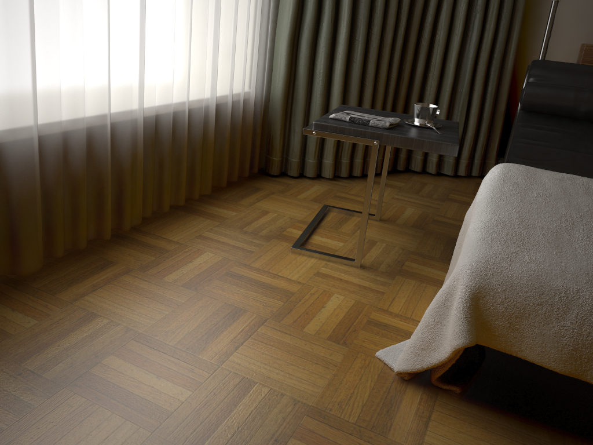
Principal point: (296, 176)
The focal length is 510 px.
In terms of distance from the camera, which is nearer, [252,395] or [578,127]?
[252,395]

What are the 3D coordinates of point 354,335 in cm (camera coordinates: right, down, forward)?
(17, 47, 151)

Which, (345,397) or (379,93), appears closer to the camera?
(345,397)

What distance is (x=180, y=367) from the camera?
1.30 m

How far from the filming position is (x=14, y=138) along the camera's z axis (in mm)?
1439

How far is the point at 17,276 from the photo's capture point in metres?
1.63

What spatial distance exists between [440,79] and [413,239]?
131 centimetres

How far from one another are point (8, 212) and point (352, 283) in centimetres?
112

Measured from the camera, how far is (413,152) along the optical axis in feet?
10.6

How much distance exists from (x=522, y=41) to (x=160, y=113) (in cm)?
245

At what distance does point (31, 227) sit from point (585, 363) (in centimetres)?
151

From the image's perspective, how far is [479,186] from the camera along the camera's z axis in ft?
10.3

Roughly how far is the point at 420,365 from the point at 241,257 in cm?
83

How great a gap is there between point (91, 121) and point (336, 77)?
1434 mm

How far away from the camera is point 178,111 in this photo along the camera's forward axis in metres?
2.12

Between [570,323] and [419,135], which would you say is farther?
[419,135]

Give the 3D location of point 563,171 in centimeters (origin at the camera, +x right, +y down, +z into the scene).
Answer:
(109, -2, 208)

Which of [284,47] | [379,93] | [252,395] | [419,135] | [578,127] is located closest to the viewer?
[252,395]

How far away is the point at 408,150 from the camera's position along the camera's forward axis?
129 inches

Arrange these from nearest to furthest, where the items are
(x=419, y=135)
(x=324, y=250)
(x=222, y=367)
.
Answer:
(x=222, y=367), (x=419, y=135), (x=324, y=250)

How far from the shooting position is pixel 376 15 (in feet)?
9.07

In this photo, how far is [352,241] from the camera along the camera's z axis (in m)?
2.16

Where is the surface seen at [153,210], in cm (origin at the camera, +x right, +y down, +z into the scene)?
(-60, 14, 214)
